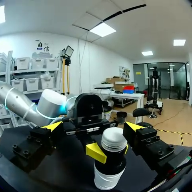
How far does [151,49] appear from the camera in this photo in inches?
106.57

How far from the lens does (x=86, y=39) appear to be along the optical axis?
235.4 centimetres

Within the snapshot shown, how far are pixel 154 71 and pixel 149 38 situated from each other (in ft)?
3.801

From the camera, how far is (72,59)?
2.239 meters

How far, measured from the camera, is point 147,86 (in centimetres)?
439.5

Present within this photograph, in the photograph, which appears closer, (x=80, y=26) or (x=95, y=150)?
(x=95, y=150)

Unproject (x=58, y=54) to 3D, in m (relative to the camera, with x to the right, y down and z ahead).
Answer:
(-1.018, -1.145, 1.940)

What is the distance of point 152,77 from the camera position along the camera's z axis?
2214 millimetres

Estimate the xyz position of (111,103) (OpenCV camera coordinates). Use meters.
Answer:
(0.517, 0.241, 2.874)

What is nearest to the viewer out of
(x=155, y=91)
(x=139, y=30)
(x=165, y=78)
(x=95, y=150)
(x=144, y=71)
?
(x=95, y=150)

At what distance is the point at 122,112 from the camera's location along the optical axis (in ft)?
6.581

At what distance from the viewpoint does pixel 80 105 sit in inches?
7.54

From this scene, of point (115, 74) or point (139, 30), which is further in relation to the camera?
point (115, 74)

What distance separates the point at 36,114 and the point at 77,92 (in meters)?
2.227

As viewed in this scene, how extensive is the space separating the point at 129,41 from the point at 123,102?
2.326 metres

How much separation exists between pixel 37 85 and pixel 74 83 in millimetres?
1176

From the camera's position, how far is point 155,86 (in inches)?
87.25
